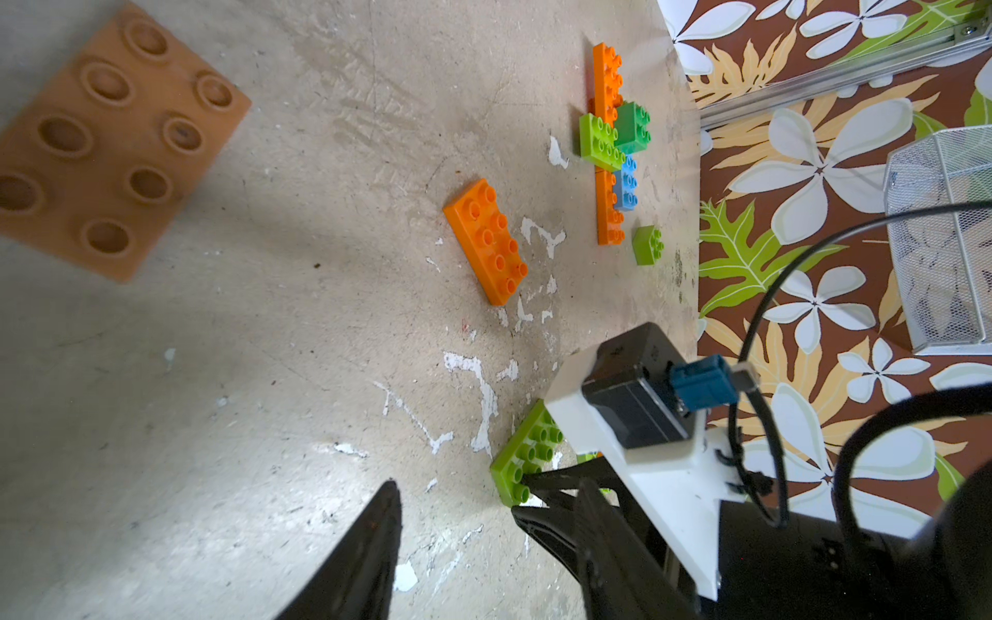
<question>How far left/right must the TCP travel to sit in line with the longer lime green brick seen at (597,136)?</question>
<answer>It's 8.8 cm right.</answer>
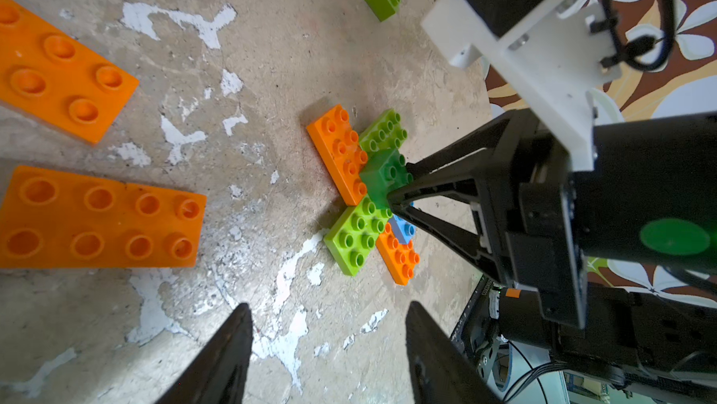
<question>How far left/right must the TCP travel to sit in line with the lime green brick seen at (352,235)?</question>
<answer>It's 1.4 cm right.</answer>
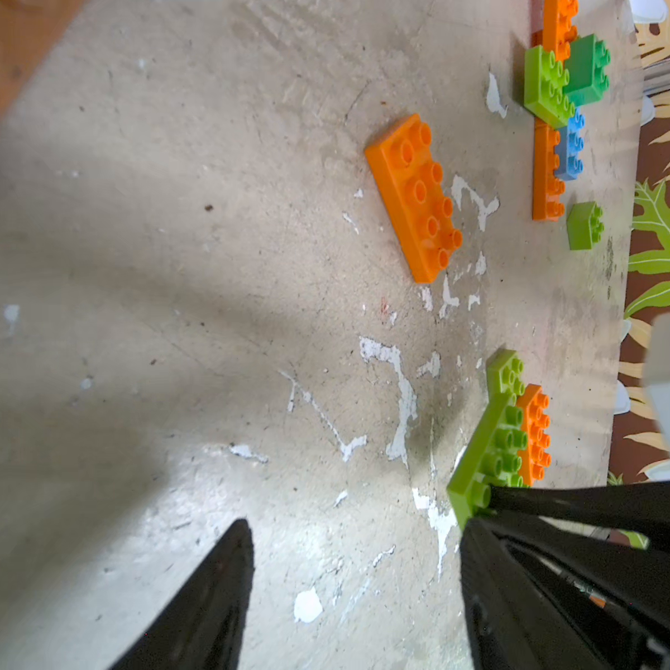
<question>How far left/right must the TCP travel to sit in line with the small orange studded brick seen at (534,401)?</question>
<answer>It's 12.5 cm right.</answer>
